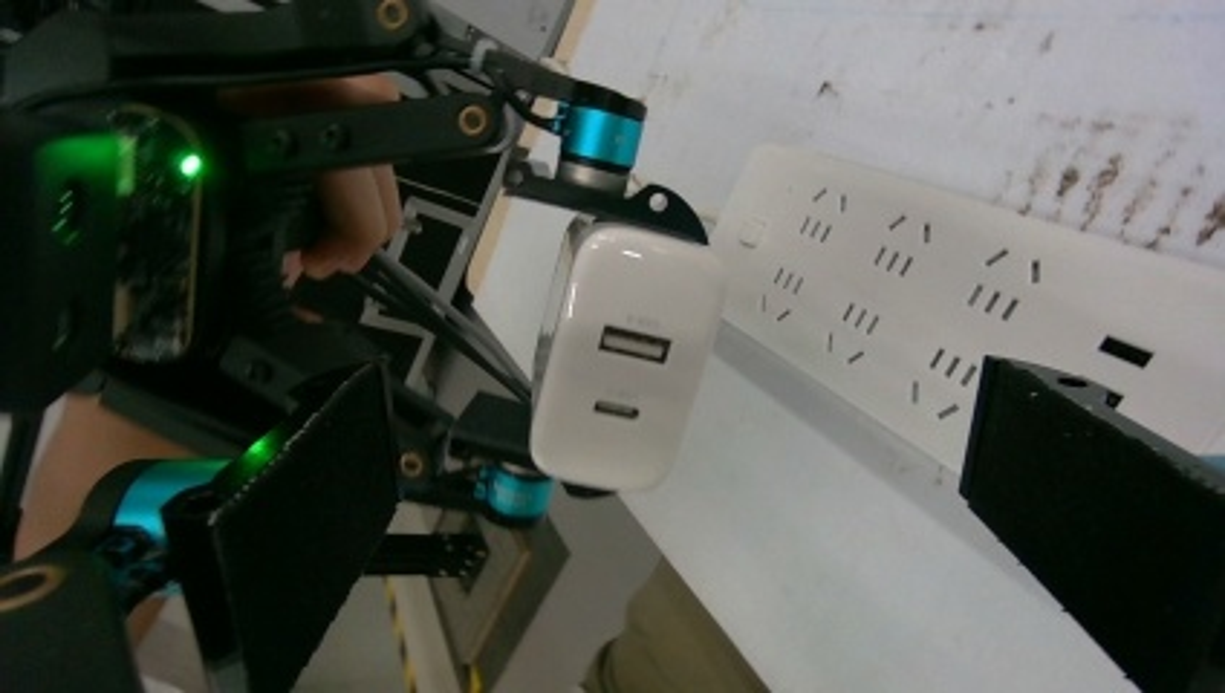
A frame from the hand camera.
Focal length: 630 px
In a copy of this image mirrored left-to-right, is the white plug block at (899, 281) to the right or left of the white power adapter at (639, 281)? Left.
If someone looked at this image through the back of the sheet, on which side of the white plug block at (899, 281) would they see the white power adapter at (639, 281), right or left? Right.
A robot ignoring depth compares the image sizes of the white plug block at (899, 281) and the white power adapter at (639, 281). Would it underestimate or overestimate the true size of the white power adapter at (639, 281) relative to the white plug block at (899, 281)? Overestimate.
